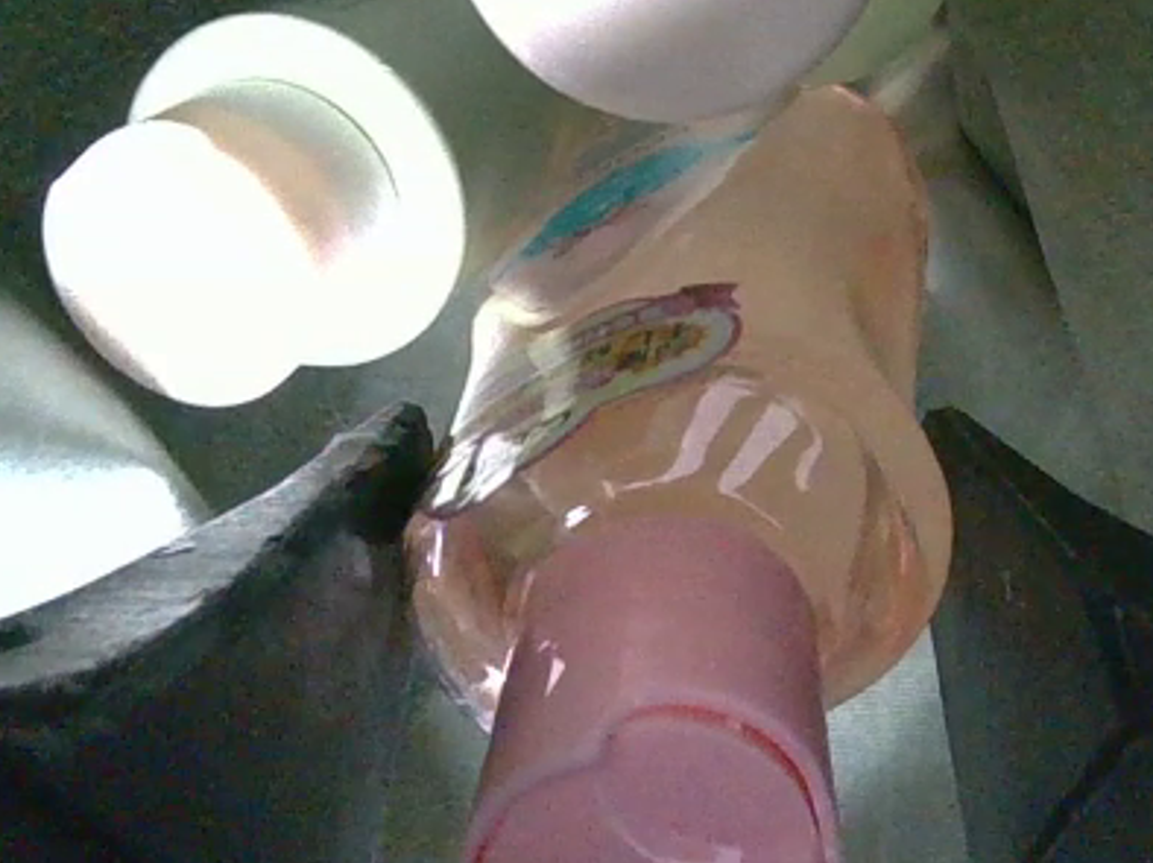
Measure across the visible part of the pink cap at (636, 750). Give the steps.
Real size: about 2.5 cm
Endpoints: (490, 750), (826, 750)
Size in pixels = 826 - 490 = 336 px
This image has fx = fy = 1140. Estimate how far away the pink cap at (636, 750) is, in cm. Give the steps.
Distance from the camera = focal length * real size / size in pixels = 1140 * 2.5 / 336 = 8.5 cm
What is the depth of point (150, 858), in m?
0.07
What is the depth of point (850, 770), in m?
0.22
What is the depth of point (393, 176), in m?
0.20
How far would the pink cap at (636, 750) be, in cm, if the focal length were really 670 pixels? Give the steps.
Distance from the camera = focal length * real size / size in pixels = 670 * 2.5 / 336 = 5.0 cm
